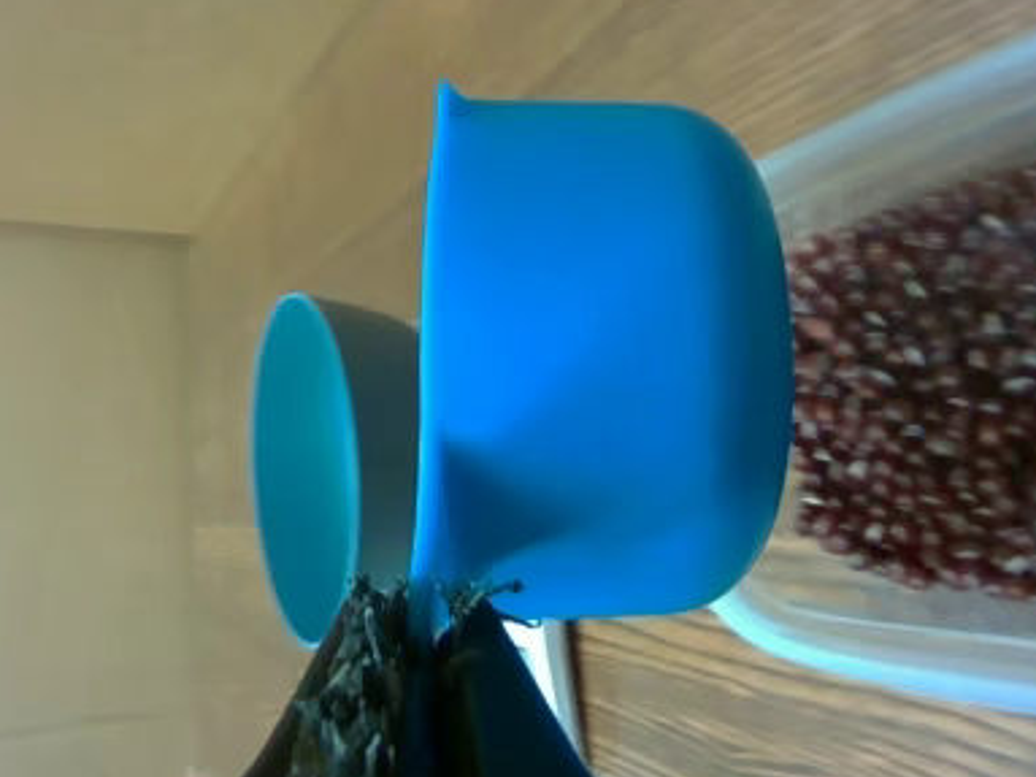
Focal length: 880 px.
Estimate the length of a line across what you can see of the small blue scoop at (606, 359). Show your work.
True span ≈ 7.2 cm
Endpoints: (596, 615), (616, 104)
Span in the image = √((616 - 596)² + (615 - 104)²) = 511 px
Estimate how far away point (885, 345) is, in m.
0.206
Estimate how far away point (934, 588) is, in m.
0.196
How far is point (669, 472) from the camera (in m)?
0.109
